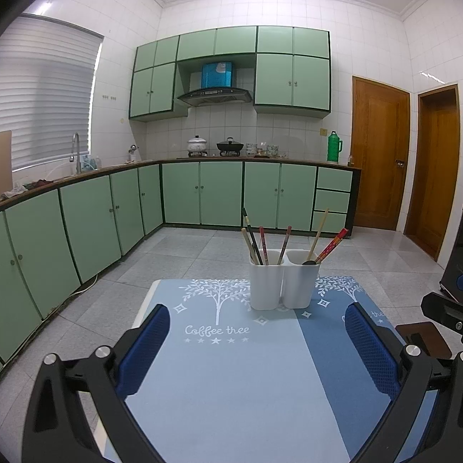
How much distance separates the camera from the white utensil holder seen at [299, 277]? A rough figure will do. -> around 45 cm
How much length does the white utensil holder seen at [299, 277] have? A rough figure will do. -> around 14 cm
